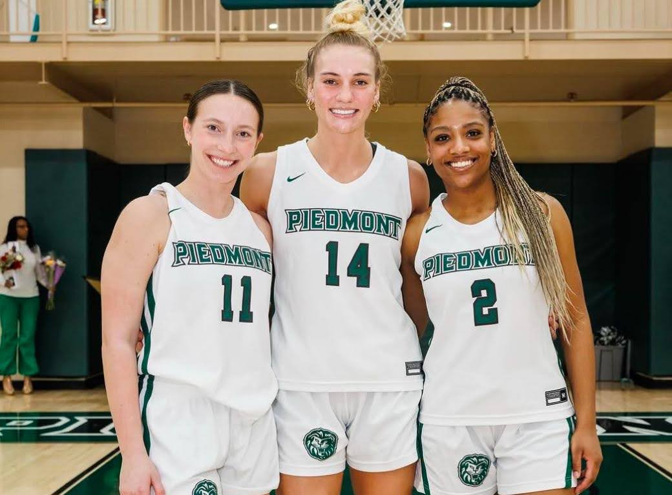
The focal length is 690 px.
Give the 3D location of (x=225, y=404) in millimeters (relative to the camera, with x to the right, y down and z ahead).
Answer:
(-292, 417, 1843)

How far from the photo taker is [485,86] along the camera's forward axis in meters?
8.05

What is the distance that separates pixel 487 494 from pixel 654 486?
107 inches

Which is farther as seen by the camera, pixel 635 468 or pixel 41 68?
pixel 41 68

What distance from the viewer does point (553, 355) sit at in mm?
2076

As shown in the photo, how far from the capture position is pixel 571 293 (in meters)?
2.10

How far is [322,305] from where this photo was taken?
7.06ft

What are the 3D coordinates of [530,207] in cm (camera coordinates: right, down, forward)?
(59, -12, 212)

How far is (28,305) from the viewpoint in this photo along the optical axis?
7637mm

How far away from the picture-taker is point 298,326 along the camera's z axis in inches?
85.4

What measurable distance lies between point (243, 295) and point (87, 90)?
23.3 feet

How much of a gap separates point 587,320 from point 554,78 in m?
6.25

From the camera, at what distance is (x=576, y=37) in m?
8.16

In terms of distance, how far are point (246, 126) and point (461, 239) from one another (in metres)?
0.73

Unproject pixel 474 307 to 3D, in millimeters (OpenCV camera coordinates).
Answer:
(404, 174, 2023)

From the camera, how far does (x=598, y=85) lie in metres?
7.99

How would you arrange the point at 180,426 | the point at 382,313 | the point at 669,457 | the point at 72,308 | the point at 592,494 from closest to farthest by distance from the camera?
the point at 180,426, the point at 382,313, the point at 592,494, the point at 669,457, the point at 72,308

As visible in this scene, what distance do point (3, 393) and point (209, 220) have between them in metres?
6.90

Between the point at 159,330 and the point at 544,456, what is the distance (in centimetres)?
113

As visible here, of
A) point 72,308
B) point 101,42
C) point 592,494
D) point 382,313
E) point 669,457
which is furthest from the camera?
point 72,308

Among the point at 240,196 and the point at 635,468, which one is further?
the point at 635,468

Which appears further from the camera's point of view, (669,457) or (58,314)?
(58,314)

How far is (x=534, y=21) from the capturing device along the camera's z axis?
977cm
